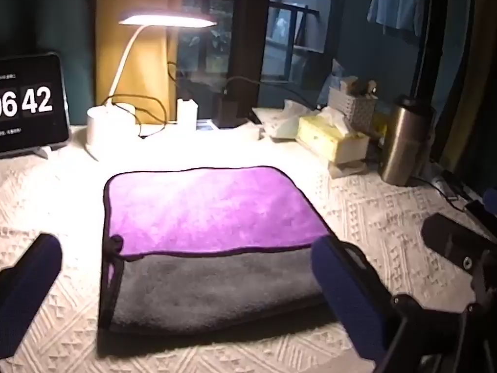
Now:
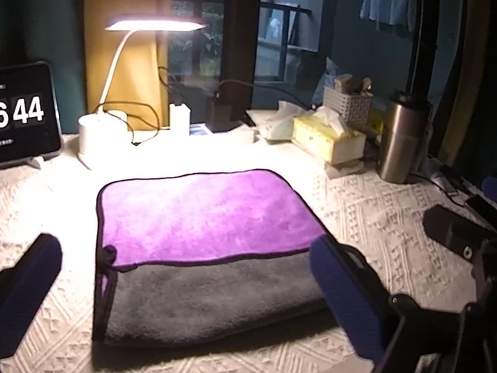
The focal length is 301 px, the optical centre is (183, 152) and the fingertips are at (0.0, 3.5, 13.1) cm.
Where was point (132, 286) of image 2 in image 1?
[138, 275]
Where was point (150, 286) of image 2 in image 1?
[156, 275]
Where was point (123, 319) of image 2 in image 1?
[129, 307]
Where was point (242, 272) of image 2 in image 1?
[246, 265]
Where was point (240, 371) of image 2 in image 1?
[242, 361]
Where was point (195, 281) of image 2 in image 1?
[200, 271]
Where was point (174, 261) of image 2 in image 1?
[180, 252]
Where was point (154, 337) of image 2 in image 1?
[159, 324]
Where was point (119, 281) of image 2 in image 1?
[126, 270]
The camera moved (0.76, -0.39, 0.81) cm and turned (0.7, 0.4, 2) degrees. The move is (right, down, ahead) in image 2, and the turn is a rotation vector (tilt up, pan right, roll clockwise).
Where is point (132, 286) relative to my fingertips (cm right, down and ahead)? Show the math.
Match in image 1: (138, 275)
Lens distortion: too large to triangulate
Depth ≈ 27.0 cm
Right of the camera ≈ -5.0 cm
Down from the camera ≈ 13.1 cm
From the fingertips = (right, down, depth) − fingertips = (-5.0, 13.1, 27.0) − (0.0, 3.5, 13.1) = (-5.0, 9.6, 13.9) cm
Is that point where the fingertips would close? no
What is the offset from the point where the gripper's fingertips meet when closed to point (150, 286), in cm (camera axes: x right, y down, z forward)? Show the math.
Match in image 1: (156, 275)
Lens distortion: too large to triangulate
Depth ≈ 27.2 cm
Right of the camera ≈ -3.2 cm
Down from the camera ≈ 13.1 cm
From the fingertips = (right, down, depth) − fingertips = (-3.2, 13.1, 27.2) − (0.0, 3.5, 13.1) = (-3.2, 9.6, 14.1) cm
Is that point where the fingertips would close? no
